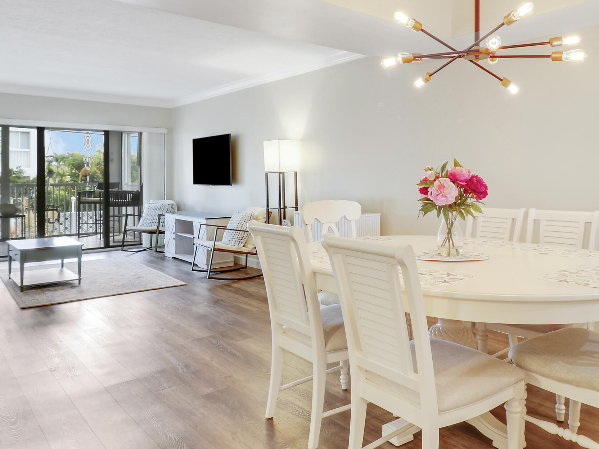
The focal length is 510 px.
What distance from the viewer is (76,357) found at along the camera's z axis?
346 cm

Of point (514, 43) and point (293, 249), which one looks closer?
point (293, 249)

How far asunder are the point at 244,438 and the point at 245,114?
494 cm

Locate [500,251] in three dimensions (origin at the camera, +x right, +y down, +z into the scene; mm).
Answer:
(1027, 135, 2487)

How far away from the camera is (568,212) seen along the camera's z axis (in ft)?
9.06

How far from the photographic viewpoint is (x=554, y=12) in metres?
2.81

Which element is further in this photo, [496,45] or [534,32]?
[534,32]

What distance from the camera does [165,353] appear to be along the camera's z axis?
3.45 m

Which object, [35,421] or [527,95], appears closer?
[35,421]

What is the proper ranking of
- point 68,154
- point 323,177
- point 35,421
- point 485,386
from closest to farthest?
point 485,386 → point 35,421 → point 323,177 → point 68,154

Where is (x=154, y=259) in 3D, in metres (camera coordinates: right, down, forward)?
(-1.92, 0.46, 7.18)

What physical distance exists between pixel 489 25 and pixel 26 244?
504 cm

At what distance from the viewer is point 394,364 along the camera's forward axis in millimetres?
1680

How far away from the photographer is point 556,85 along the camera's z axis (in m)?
3.20

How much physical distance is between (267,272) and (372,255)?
0.89 metres

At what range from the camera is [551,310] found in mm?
1571

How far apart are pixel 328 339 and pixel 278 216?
362cm

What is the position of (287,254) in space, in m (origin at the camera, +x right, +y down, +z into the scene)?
(-0.04, 0.12, 2.12)

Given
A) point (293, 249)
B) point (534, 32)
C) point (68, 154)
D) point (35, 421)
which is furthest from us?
point (68, 154)

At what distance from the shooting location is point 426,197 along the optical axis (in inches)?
91.6

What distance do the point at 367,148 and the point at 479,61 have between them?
4.74 feet

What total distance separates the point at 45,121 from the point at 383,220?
5419mm

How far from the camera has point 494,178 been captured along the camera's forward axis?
3.66 metres
